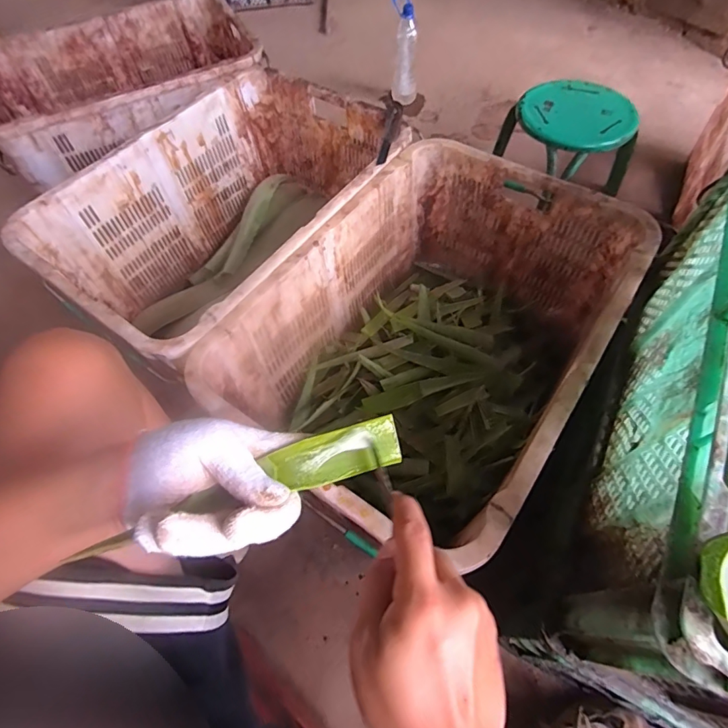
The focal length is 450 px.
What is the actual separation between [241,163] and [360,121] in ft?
1.197

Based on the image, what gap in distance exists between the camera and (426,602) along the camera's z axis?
23.6 cm

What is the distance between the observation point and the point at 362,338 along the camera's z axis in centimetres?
90.7

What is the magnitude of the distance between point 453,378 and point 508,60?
164.7 cm

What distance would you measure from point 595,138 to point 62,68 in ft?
4.811

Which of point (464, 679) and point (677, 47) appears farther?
point (677, 47)

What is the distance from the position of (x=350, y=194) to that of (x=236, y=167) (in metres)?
0.503

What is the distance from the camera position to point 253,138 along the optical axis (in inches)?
45.25

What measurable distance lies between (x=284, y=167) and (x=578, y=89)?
2.597ft

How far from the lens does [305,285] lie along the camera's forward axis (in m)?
0.765

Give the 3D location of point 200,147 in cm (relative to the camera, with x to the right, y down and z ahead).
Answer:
(-37.5, -49.7, 103.6)

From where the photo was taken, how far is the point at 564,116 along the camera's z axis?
1.114 meters

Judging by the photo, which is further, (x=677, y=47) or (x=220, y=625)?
(x=677, y=47)

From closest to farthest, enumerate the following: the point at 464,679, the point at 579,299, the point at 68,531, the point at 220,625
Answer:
the point at 464,679 → the point at 68,531 → the point at 220,625 → the point at 579,299

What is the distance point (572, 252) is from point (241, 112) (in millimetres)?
821

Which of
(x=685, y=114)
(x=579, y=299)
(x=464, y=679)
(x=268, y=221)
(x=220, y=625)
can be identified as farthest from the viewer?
(x=685, y=114)

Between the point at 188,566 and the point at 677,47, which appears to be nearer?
the point at 188,566

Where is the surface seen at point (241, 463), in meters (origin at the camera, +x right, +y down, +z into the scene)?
(-0.075, 0.061, 0.278)

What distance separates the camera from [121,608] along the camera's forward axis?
0.410 m

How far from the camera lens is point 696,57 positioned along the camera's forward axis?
1770 mm

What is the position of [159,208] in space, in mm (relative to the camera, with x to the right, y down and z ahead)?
(-468, -357, 1033)

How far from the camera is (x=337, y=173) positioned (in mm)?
1139

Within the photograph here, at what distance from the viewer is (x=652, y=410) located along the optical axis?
20.92 inches
